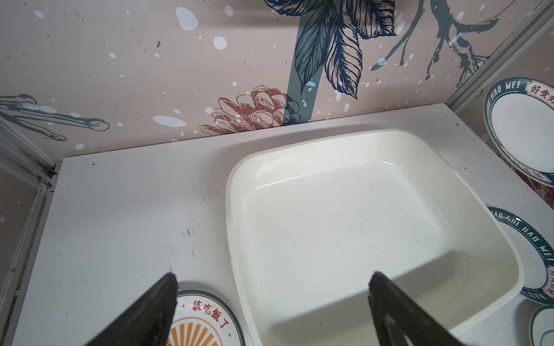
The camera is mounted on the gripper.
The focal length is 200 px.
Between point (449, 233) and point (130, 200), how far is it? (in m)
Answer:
0.657m
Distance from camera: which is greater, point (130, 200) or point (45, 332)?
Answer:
Point (130, 200)
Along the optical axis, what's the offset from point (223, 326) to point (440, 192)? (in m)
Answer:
0.145m
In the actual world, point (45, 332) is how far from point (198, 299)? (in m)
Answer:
0.207m
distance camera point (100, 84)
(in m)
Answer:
0.342m
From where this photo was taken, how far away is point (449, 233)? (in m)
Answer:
0.439m
